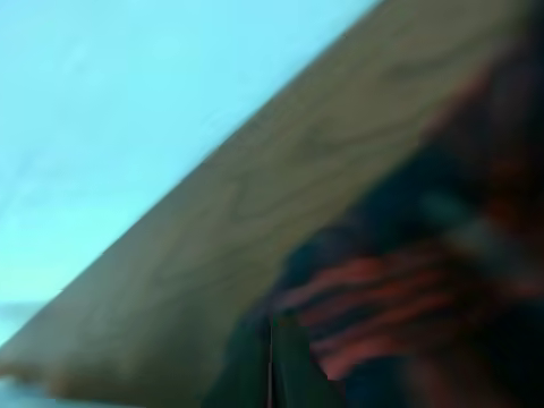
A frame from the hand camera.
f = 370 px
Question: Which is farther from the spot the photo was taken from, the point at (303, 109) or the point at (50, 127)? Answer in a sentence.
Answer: That would be the point at (50, 127).

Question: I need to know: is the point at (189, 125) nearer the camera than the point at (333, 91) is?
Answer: nope

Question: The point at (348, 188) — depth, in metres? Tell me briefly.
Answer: 0.232 meters from the camera.

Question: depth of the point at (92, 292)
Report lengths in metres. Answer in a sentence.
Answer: That's 0.525 meters.

